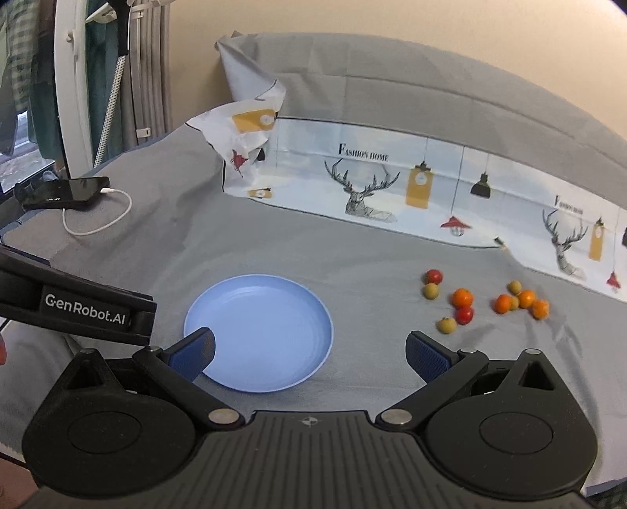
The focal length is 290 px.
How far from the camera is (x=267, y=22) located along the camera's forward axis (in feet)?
2.216

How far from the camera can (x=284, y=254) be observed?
20.68 inches

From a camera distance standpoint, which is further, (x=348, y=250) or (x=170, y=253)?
(x=348, y=250)

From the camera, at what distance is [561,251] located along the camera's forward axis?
594 millimetres

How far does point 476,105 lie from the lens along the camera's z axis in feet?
1.801

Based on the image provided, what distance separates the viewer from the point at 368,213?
2.180 ft

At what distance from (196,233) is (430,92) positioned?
2.010 feet

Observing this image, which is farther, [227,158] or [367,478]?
[227,158]

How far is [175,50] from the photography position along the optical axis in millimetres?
790

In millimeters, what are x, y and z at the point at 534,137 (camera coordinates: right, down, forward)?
(562, -317, 530)

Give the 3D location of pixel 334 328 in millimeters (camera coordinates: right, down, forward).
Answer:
(31, 92, 407)

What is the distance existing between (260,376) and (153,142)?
499 mm

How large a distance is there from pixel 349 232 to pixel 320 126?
29.1 centimetres

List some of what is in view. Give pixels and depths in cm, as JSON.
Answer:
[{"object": "light blue plate", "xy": [274, 302], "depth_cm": 42.4}, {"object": "printed deer-pattern sheet", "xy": [392, 184], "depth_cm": 70.0}, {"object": "black phone", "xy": [65, 192], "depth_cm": 31.3}]

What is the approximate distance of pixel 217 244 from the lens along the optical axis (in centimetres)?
52.7

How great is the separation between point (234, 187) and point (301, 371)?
1.593 ft

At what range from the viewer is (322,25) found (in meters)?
0.647
